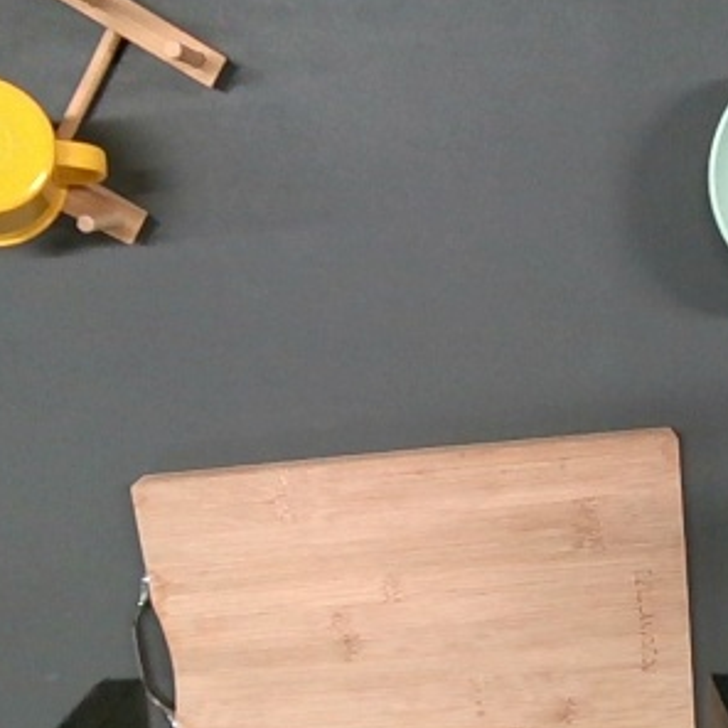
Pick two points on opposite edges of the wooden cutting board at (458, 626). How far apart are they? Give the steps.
Real size ≈ 32.3 cm
Opposite edges: (171, 652), (686, 606)
Apparent size = √((686 - 171)² + (652 - 606)²) = 517 px
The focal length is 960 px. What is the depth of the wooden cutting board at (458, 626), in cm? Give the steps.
Distance from the camera = focal length × real size / apparent size = 960 × 32.3 / 517 = 60.0 cm
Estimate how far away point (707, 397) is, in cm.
57.4
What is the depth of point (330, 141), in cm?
54.5
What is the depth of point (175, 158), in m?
0.548
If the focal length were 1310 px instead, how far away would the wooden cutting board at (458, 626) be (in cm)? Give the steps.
Distance from the camera = focal length × real size / apparent size = 1310 × 32.3 / 517 = 81.8 cm
